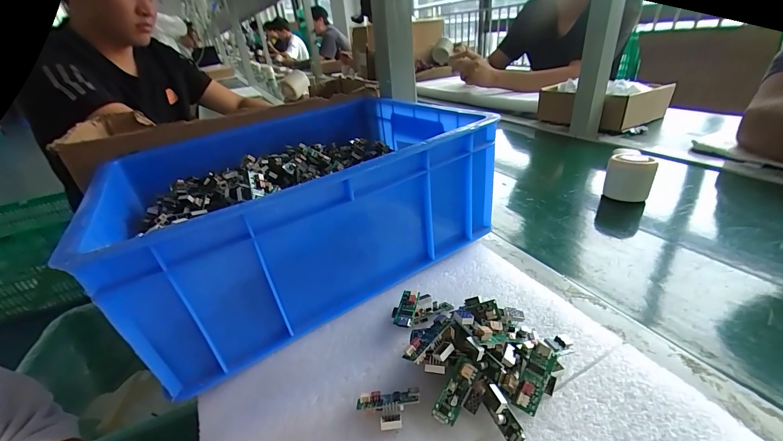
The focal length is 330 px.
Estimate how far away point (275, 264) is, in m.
0.299
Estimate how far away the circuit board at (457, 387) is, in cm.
20.0
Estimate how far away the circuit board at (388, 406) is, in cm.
20.3
